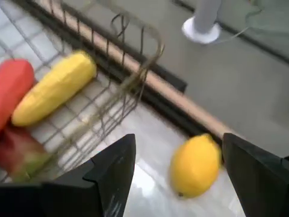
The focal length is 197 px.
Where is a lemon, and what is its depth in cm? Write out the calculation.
Pixel: (195, 166)
Opposite edges: (177, 148), (213, 184)
Size in pixels = sqrt((213 - 177)**2 + (184 - 148)**2) = 51 px
Actual size ~ 5.4 cm
Distance = focal length * actual size / size in pixels = 197 * 5.4 / 51 = 20.9 cm
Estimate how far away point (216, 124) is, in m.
0.274
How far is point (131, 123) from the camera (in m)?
0.278
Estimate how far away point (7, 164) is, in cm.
20.7
